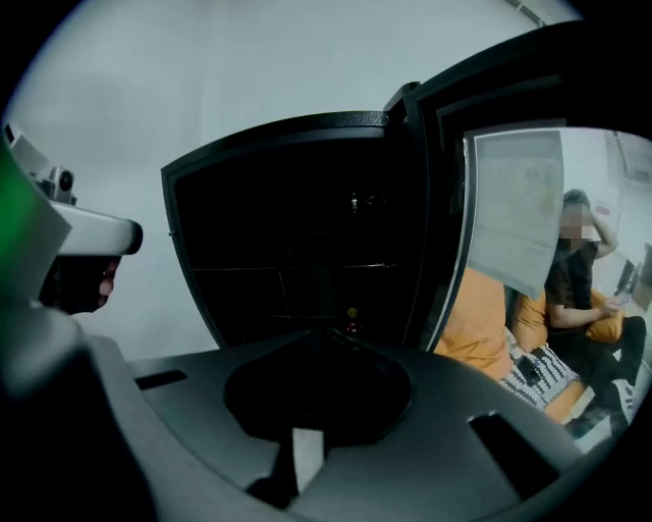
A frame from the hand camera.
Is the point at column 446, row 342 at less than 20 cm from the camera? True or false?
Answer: false
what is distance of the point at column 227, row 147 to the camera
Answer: 14.6 cm
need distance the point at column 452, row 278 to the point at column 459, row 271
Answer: 0.9 cm
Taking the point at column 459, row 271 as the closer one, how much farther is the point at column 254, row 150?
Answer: 3.5 cm
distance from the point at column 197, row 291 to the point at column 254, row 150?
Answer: 24.5 cm
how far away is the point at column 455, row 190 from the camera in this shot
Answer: 9.3 cm
